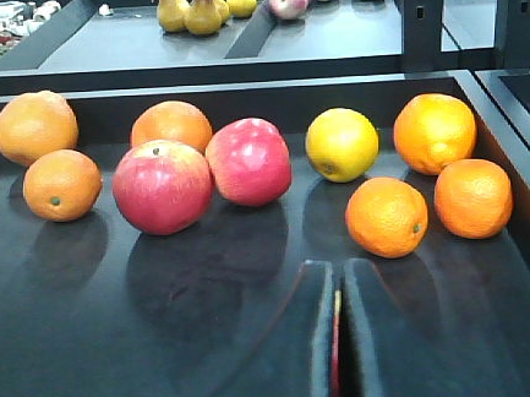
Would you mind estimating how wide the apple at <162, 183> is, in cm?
approx. 9.3 cm

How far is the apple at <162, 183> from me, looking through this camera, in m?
approx. 0.584 m

